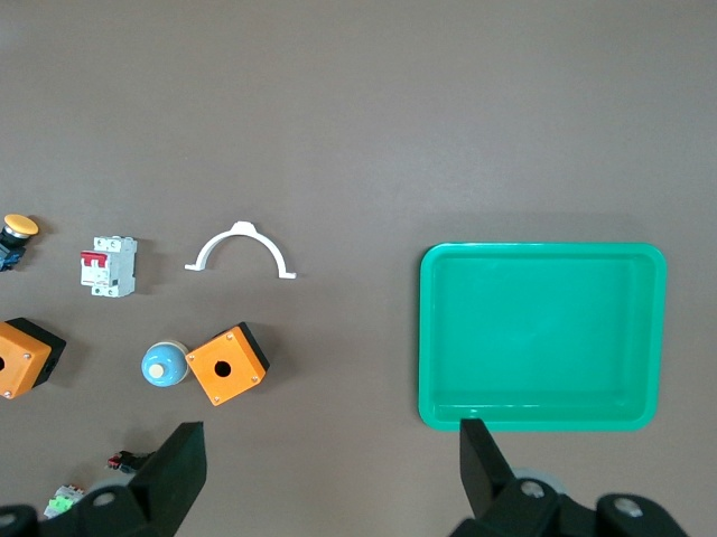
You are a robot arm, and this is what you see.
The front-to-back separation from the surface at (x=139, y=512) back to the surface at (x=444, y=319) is 516 millimetres.
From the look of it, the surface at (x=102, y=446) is 641 millimetres from the camera.
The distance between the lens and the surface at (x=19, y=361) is 555 millimetres.
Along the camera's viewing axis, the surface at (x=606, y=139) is 585 millimetres out.
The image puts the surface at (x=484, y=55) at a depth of 575 millimetres.
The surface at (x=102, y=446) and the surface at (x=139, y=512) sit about 670 millimetres from each other.
